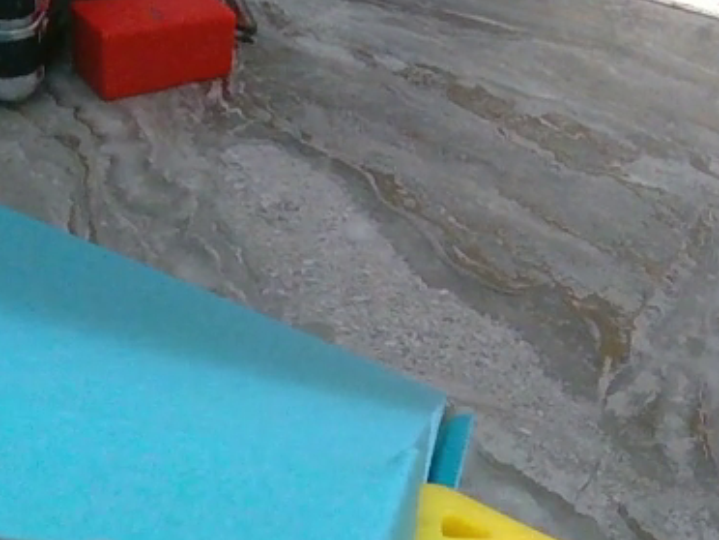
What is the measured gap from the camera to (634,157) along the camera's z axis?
1.155ft

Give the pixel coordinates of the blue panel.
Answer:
(57,368)

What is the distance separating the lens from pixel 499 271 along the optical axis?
273 millimetres

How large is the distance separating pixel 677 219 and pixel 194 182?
0.202 metres

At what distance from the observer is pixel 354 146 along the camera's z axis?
315mm

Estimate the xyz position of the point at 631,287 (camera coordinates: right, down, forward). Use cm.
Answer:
(10.2, 0.6, 27.9)

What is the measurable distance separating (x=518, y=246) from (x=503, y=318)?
0.041 metres

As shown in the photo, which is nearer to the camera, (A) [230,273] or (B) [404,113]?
(A) [230,273]

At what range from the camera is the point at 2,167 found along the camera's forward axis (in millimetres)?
266

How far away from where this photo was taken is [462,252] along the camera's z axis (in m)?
0.276

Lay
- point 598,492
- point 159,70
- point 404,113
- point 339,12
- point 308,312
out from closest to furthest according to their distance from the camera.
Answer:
1. point 598,492
2. point 308,312
3. point 159,70
4. point 404,113
5. point 339,12

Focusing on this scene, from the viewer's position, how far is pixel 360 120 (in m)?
0.331

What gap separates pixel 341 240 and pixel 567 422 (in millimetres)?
99

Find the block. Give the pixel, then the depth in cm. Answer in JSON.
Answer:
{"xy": [153, 39], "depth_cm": 30.1}

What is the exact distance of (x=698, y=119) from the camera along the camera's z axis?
39.5cm

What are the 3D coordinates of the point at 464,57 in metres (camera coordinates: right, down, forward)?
(0.056, -0.113, 0.398)

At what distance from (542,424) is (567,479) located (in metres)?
0.019

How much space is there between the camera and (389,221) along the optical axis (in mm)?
282

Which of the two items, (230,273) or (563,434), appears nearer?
(563,434)
